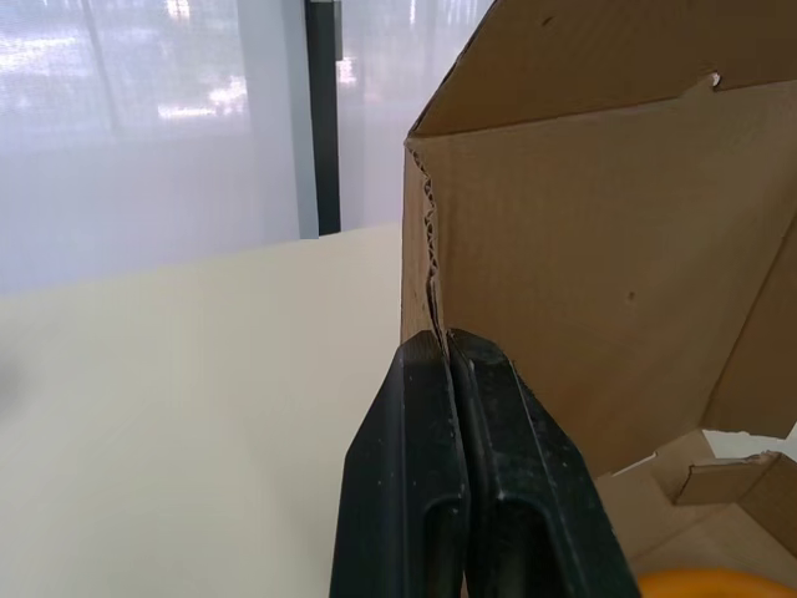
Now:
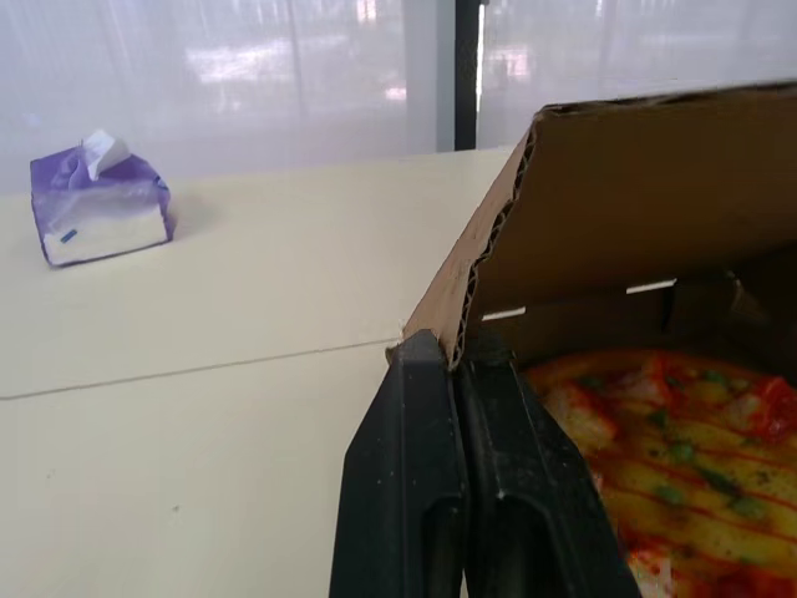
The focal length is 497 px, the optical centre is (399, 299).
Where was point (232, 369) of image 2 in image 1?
out of view
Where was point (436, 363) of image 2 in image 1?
on the gripper
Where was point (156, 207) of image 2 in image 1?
out of view
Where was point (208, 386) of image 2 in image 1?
out of view
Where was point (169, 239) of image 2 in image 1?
out of view
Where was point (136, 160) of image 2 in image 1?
out of view
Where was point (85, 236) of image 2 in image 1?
out of view
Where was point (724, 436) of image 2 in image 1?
out of view
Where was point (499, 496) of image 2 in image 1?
on the gripper
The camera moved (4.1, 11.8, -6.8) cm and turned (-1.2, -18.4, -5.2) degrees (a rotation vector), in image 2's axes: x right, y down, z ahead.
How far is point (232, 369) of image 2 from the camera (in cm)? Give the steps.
In image 1: out of view, so can't triangulate
Estimated depth ≈ 27.8 cm
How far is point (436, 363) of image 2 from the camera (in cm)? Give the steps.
In image 1: it moves with the camera, so can't triangulate
Estimated depth ≈ 7.5 cm
